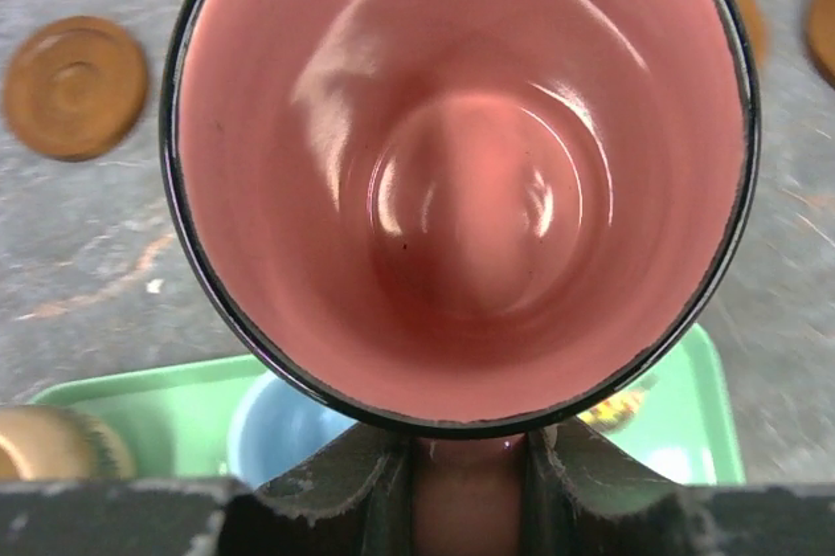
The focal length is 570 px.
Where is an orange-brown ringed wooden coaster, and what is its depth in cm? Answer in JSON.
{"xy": [74, 84], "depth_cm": 41.5}
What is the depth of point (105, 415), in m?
0.373
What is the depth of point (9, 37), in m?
0.434
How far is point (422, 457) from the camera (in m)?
0.102
